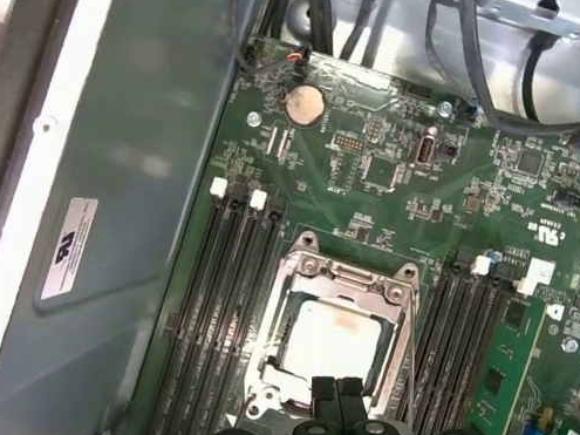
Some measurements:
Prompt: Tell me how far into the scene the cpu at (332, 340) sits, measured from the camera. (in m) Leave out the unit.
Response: 0.234

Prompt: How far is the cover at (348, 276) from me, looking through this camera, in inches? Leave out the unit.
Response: 9.3

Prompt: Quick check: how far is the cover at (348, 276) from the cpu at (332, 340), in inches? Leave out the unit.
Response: 1.3

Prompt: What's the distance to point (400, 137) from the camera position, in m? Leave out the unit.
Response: 0.243

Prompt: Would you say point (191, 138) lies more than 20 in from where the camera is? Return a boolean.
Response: False

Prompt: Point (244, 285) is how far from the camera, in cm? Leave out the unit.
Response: 24.4

